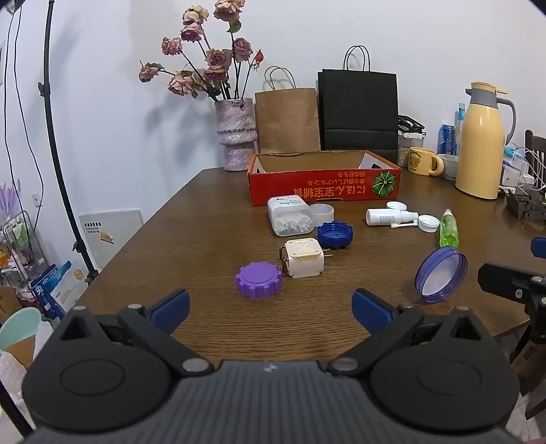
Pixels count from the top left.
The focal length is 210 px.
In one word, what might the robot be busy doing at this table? Sorting
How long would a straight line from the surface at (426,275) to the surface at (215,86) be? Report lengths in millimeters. About 669 millimeters.
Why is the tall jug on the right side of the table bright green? The tall jug on the right is actually pale yellow, not green.
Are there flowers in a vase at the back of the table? Yes, there are.
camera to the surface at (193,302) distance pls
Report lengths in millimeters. About 225 millimeters.
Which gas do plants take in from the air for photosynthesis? Carbon dioxide
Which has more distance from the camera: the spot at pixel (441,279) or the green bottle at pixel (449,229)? The green bottle.
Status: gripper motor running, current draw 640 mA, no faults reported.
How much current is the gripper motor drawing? The gripper motor is drawing 640 mA.
